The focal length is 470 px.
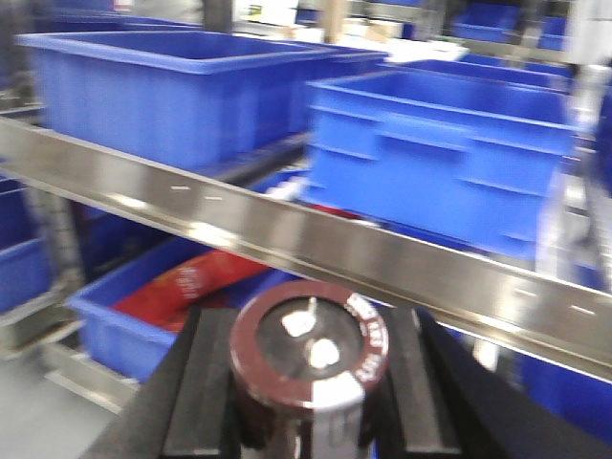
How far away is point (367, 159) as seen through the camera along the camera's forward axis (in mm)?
626

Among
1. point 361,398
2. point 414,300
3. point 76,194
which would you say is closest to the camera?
point 361,398

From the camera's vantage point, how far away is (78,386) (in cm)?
108.2

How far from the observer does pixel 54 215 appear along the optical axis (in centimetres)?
109.7

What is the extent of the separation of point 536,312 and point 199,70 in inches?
19.52

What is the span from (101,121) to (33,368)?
91.8 cm

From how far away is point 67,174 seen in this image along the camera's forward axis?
2.496 ft

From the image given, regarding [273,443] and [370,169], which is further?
[370,169]

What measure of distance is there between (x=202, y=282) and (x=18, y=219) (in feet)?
1.670

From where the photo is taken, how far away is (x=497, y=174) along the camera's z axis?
55.8 centimetres

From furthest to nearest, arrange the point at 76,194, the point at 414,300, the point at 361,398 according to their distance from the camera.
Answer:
1. the point at 76,194
2. the point at 414,300
3. the point at 361,398

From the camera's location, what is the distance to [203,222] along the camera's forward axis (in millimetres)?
660

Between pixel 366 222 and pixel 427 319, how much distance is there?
0.474m

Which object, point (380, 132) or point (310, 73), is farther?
point (310, 73)

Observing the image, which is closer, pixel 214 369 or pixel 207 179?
pixel 214 369

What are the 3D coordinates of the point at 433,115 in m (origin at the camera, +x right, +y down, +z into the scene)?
(0.152, -0.119, 0.570)

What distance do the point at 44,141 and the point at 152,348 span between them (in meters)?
0.435

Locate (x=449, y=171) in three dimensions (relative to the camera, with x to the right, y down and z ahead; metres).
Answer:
(0.175, -0.052, 0.581)

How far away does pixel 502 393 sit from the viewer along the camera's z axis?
3.21 inches

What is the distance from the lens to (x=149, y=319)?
109.0 centimetres

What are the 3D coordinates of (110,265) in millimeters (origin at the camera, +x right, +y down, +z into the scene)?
(-500, 131, 1224)

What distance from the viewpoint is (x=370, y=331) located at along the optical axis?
9.9 centimetres
